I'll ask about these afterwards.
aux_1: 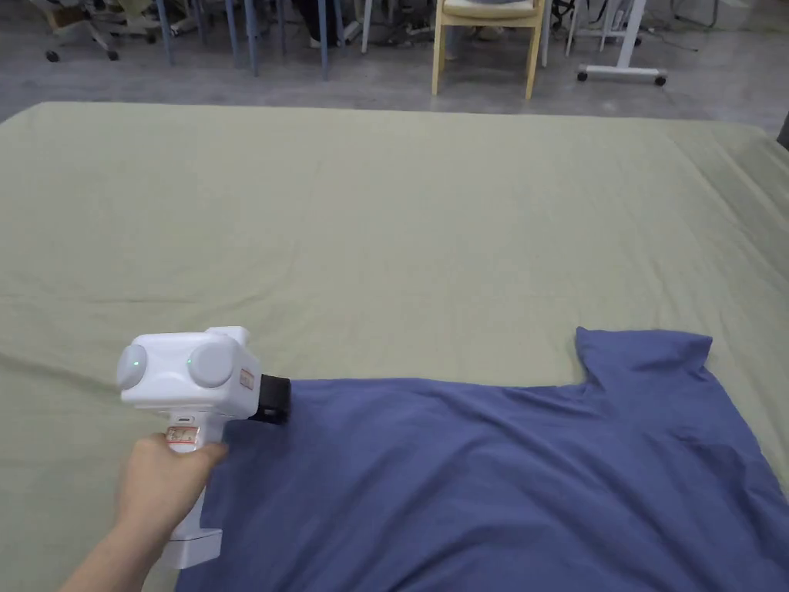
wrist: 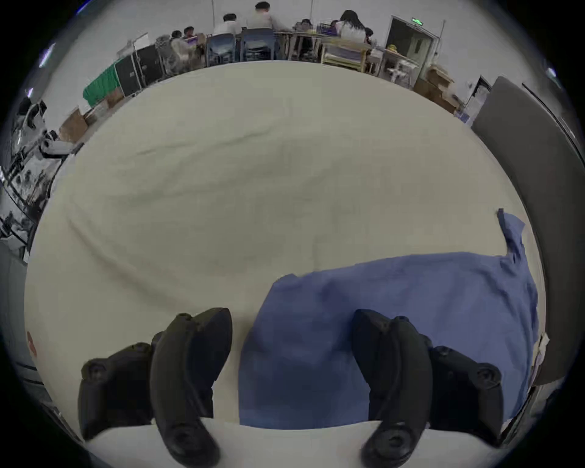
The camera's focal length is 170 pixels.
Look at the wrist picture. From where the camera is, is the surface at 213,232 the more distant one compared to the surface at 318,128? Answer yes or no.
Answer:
No
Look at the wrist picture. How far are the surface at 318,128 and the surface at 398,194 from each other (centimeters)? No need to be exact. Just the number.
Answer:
14
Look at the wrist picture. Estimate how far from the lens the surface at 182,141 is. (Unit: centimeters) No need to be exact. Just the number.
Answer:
19
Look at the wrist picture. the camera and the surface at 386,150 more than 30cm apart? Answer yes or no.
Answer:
No
